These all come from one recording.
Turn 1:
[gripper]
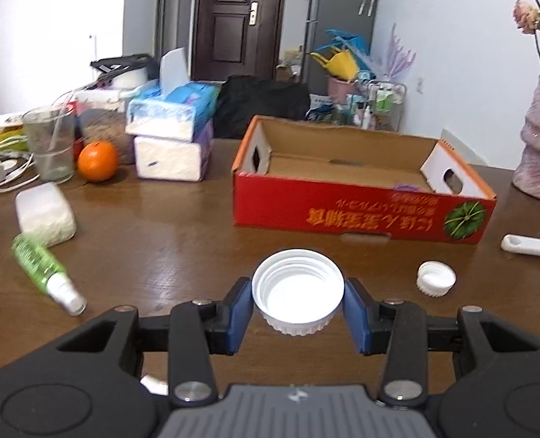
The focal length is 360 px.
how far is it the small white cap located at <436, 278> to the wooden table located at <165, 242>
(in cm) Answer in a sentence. The distance of the small white cap located at <436, 278> from the wooden table located at <165, 242> is about 29.3 centimeters.
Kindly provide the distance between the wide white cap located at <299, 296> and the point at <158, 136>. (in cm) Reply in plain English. Straight-line distance, the wide white cap located at <299, 296> to the point at <158, 136>: 39.6 centimeters.
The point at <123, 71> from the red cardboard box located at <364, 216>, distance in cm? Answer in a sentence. Taking depth into account, the point at <123, 71> and the red cardboard box located at <364, 216> are 41.2 centimeters apart.
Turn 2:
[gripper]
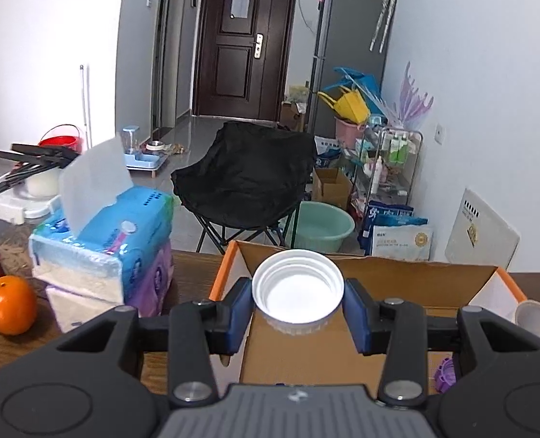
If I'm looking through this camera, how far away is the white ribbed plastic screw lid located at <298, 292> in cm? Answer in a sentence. The range from the camera to the white ribbed plastic screw lid located at <298, 292> is 14.9 centimeters.
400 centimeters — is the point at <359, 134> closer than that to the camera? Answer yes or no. Yes.
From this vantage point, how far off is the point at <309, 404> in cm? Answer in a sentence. The estimated depth of the point at <309, 404> from the camera is 5.7 centimeters.
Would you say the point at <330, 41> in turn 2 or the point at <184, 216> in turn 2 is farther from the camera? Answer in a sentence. Comparing the point at <330, 41> in turn 2 with the point at <184, 216> in turn 2, the object at greater depth is the point at <330, 41> in turn 2.
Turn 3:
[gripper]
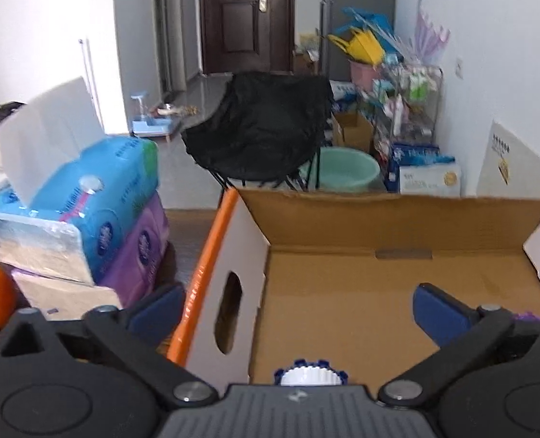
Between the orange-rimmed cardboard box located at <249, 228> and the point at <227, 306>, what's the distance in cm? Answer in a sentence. The point at <227, 306> lies at a distance from the orange-rimmed cardboard box located at <249, 228> of about 8.9 centimeters.
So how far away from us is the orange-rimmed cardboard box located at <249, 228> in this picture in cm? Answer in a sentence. Measured from the camera, the orange-rimmed cardboard box located at <249, 228> is 31.0 centimeters away.
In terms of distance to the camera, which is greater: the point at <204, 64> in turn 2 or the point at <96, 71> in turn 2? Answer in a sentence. Of the point at <204, 64> in turn 2 and the point at <96, 71> in turn 2, the more remote from the camera is the point at <204, 64> in turn 2.
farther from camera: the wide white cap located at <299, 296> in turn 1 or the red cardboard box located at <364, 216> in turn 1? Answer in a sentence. Checking the wide white cap located at <299, 296> in turn 1 against the red cardboard box located at <364, 216> in turn 1, the farther from the camera turns out to be the red cardboard box.
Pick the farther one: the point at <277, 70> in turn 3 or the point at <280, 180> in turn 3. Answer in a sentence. Checking the point at <277, 70> in turn 3 against the point at <280, 180> in turn 3, the farther from the camera turns out to be the point at <277, 70> in turn 3.
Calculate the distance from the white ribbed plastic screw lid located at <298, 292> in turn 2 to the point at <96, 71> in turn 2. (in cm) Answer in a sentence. Measured point to point, the white ribbed plastic screw lid located at <298, 292> in turn 2 and the point at <96, 71> in turn 2 are 262.0 centimeters apart.
